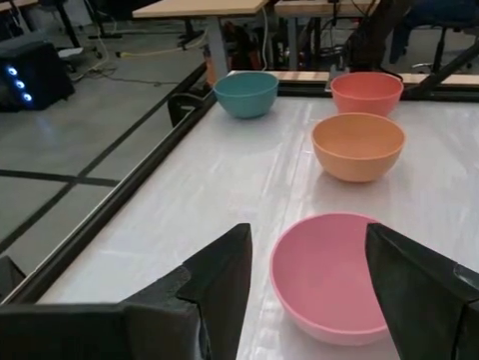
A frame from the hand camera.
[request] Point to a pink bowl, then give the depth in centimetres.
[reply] (x=333, y=272), 36 cm
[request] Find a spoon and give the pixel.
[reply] There isn't a spoon in this view.
